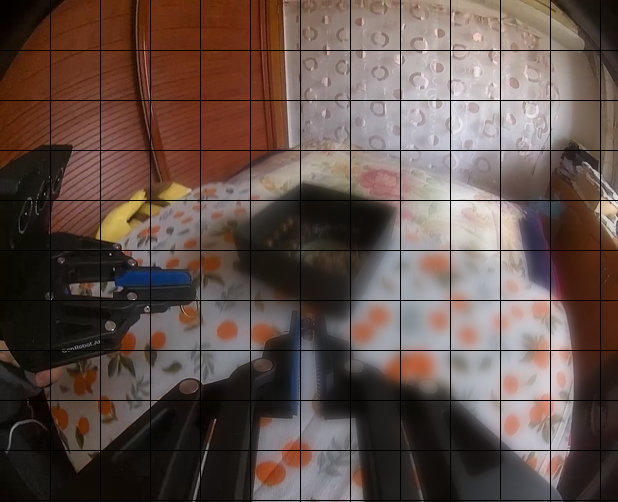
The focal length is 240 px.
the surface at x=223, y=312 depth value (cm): 21.9
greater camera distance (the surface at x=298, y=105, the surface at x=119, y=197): surface at x=298, y=105
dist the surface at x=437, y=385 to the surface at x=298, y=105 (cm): 241.6
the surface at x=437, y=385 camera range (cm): 6.5
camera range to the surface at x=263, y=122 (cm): 115.9
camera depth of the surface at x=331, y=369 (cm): 7.9
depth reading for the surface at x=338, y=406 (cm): 6.7
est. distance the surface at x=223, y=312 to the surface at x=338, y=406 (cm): 17.8
